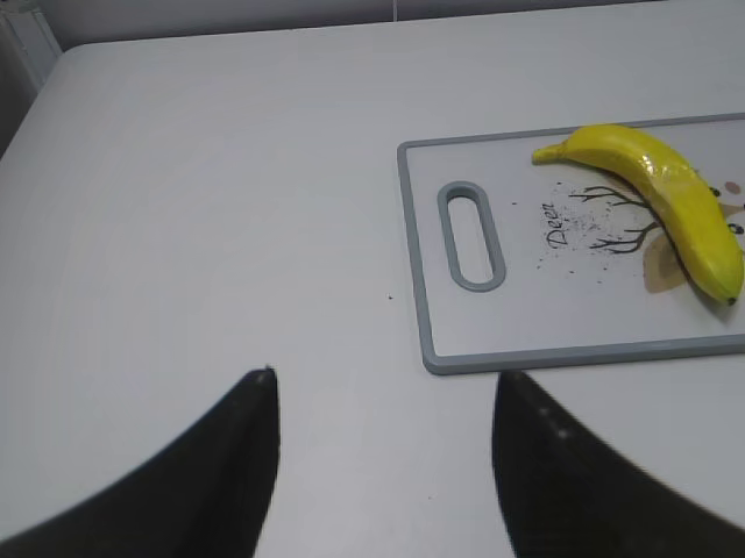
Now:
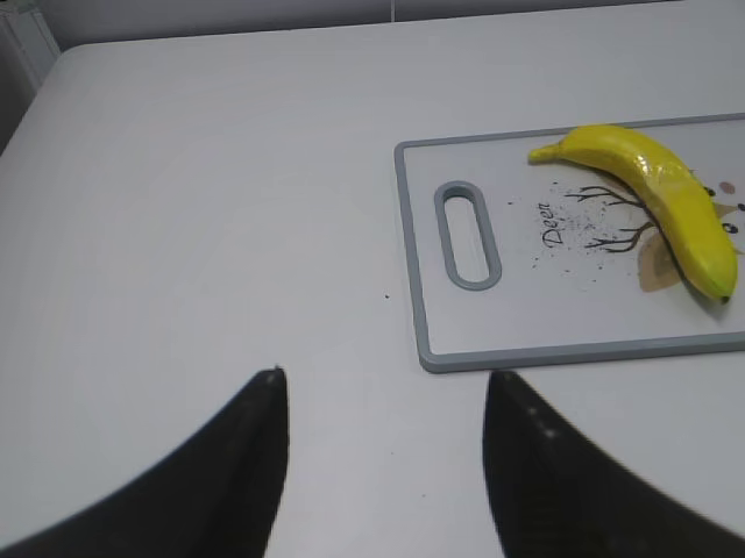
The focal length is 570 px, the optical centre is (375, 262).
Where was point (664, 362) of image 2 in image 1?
[669, 364]
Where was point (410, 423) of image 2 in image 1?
[414, 426]
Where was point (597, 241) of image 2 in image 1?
[602, 241]
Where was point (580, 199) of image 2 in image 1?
[584, 199]
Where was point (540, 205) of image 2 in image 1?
[544, 205]
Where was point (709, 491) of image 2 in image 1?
[716, 494]
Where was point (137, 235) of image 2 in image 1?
[139, 236]
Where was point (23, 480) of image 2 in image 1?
[25, 483]
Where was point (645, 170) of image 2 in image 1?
[650, 170]
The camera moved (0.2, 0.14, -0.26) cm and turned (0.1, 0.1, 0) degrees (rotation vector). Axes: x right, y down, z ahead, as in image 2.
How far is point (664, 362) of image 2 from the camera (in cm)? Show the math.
Match in image 1: (669, 364)
Lens distortion: small
With the camera's turn undone = (669, 364) rotated by (-0.1, -0.1, 0) degrees = (668, 365)
Parallax in x = 668 − 664 = 4 px, too small to triangulate
Depth ≈ 37.4 cm
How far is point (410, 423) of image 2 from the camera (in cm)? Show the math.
Match in image 1: (414, 426)
Lens distortion: small
With the camera's turn undone = (414, 426) rotated by (-0.1, -0.1, 0) degrees = (413, 427)
Parallax in y = 427 − 423 = 4 px, too small to triangulate
Depth ≈ 35.5 cm
